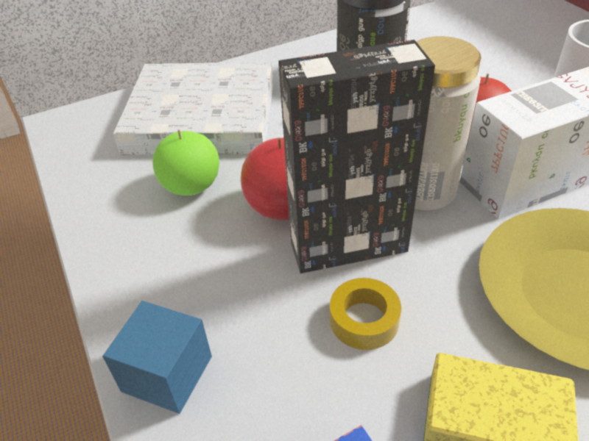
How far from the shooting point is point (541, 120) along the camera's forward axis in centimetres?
45.9

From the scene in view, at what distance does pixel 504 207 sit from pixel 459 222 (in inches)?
1.57

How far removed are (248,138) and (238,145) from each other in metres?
0.014

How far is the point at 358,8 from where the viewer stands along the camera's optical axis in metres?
0.607

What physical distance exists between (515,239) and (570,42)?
0.233m

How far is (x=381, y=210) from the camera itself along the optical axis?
0.440m

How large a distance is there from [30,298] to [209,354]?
113.0 centimetres

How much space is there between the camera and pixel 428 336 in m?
0.424

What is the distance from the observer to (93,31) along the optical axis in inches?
29.45

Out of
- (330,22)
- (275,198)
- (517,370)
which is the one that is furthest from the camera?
(330,22)

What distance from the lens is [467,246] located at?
1.592 feet

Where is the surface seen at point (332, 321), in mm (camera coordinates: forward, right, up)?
(423, 28, -75)

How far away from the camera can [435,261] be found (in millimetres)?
475

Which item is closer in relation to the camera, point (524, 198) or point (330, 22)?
point (524, 198)

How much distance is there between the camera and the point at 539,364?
0.403 metres

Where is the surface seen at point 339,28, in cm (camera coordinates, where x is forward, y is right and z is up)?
(64.1, 5.0, 21.6)

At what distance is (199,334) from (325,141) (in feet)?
0.511

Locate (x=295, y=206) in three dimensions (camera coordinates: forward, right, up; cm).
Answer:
(42.1, 0.1, 1.0)

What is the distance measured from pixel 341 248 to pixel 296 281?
0.046 meters

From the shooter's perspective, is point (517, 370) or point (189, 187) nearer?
point (517, 370)

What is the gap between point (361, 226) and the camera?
0.448 metres

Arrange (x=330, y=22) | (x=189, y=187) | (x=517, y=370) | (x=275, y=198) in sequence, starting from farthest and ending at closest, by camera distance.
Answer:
(x=330, y=22), (x=189, y=187), (x=275, y=198), (x=517, y=370)

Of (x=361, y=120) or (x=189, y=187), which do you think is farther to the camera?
(x=189, y=187)
